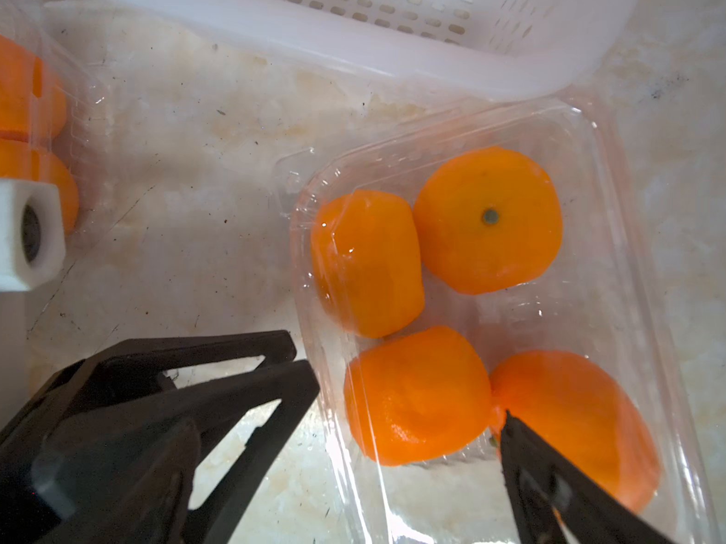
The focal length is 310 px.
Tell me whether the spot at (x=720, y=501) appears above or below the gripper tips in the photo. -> The spot at (x=720, y=501) appears below the gripper tips in the photo.
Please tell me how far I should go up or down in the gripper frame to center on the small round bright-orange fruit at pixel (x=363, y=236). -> Move the gripper 27 mm up.
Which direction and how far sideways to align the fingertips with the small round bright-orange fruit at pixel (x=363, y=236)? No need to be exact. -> 9 mm right or so.
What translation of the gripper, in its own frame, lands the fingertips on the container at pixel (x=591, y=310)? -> It's 159 mm right, 28 mm down and 106 mm forward in the gripper's frame.
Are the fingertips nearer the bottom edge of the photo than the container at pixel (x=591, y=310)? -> Yes.
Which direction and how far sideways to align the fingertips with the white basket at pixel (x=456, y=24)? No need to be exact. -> 75 mm right or so.
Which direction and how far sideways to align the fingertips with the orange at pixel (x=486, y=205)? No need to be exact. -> 71 mm right or so.
